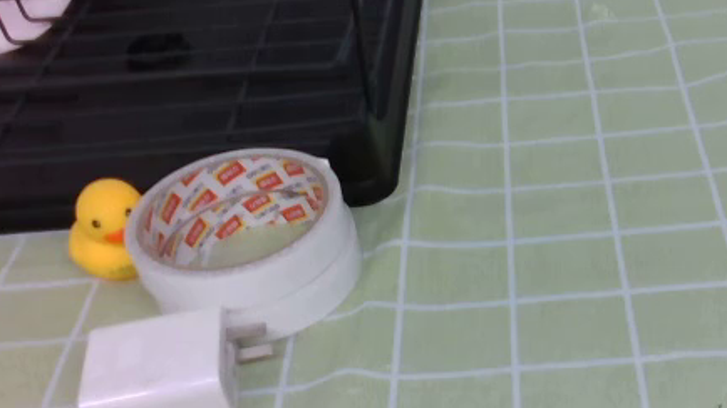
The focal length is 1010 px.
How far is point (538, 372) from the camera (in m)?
0.399
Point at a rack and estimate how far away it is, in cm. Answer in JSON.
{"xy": [232, 42], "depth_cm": 58.3}
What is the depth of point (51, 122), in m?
0.498
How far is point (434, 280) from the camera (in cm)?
44.0
